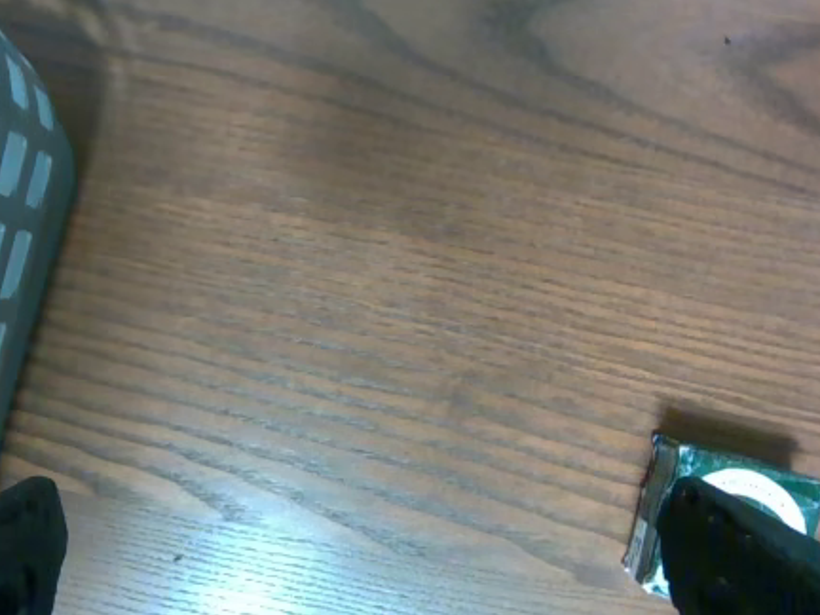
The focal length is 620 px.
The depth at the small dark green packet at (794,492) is 24.7cm.
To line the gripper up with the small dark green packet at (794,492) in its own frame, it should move 17.7cm to the right and 10.8cm down.
